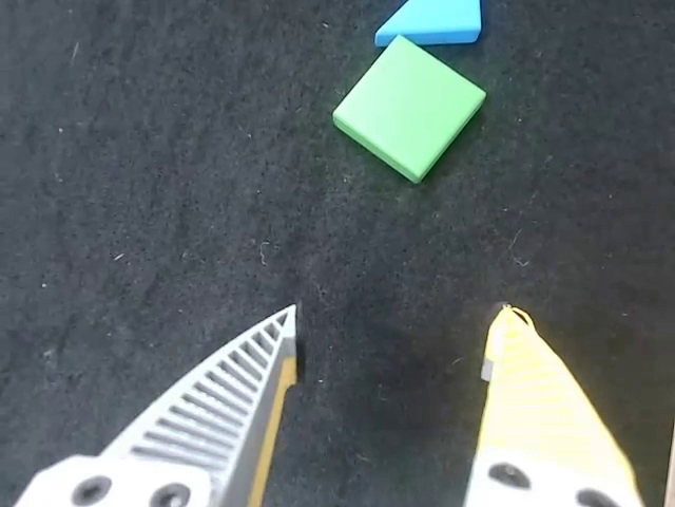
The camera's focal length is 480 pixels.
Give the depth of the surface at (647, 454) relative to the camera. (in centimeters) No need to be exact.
Its depth is about 14 cm.

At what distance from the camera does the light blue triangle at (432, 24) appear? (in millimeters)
161 mm, roughly.

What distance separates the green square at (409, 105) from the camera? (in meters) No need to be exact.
It's 0.15 m away.

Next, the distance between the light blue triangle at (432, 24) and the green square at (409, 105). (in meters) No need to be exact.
Somewhere around 0.03 m.

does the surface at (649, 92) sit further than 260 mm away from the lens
No.

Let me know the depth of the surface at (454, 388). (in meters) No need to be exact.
Estimated at 0.15 m.

